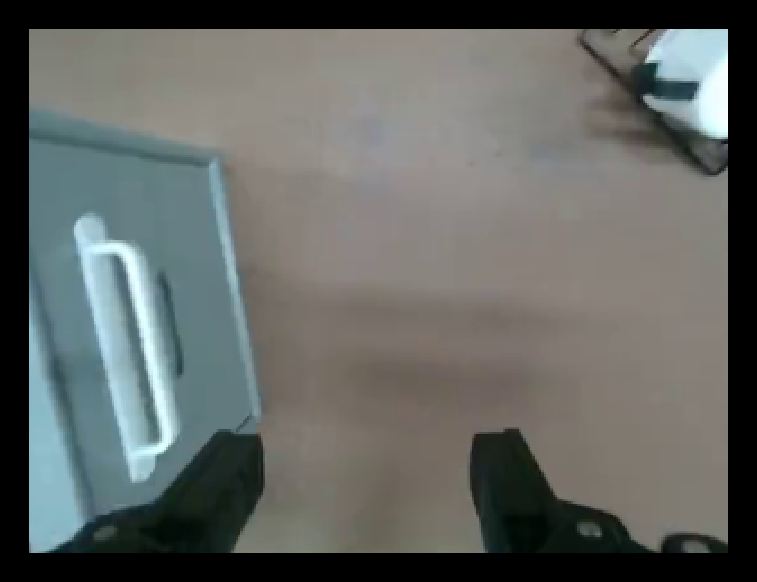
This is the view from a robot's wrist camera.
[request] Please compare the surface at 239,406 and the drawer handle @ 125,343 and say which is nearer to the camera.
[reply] drawer handle @ 125,343
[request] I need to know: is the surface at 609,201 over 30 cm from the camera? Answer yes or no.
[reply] yes
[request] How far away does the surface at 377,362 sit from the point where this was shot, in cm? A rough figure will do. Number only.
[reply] 63
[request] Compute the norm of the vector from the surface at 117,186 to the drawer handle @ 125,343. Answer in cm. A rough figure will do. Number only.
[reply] 13
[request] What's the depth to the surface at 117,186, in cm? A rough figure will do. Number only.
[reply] 41
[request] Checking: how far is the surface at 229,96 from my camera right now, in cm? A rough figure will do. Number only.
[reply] 59
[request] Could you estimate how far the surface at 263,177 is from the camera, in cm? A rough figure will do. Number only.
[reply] 60
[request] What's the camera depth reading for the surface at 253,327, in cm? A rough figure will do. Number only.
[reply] 63
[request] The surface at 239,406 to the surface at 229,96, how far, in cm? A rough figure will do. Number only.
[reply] 37
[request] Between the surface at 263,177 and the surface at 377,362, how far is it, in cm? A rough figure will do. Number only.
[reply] 27
